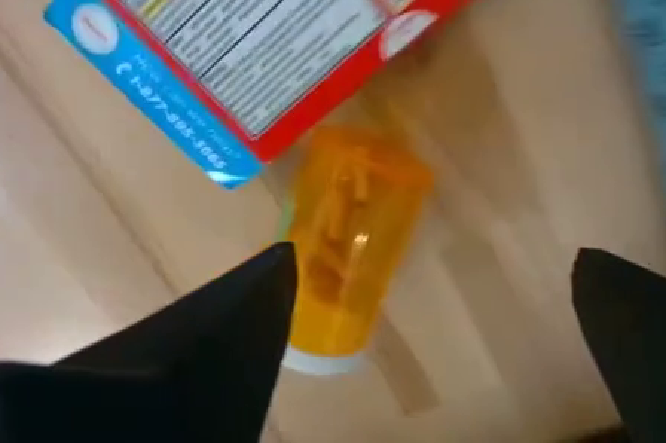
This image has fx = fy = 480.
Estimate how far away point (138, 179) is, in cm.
17.4
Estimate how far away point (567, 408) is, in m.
0.20
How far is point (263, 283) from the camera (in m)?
0.09
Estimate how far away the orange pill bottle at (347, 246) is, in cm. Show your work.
True size ≈ 3.6 cm
Edge pixels: (291, 224), (397, 267)
Size in the image = √((397 − 291)² + (267 − 224)²) = 114 px
Depth = focal length × true size ÷ size in the image = 480 × 3.6 ÷ 114 = 15.2 cm
